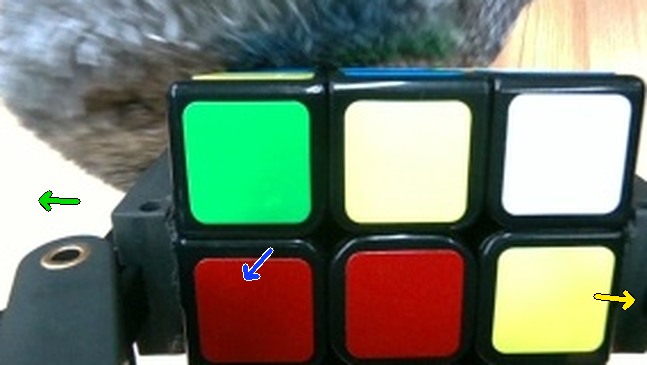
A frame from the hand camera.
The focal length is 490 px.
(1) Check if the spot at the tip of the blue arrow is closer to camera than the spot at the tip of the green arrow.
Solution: Yes.
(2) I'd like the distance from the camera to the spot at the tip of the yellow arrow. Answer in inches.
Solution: 3.0 inches, roughly.
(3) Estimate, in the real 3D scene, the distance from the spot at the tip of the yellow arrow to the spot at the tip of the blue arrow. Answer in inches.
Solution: Approximately 2.4 inches.
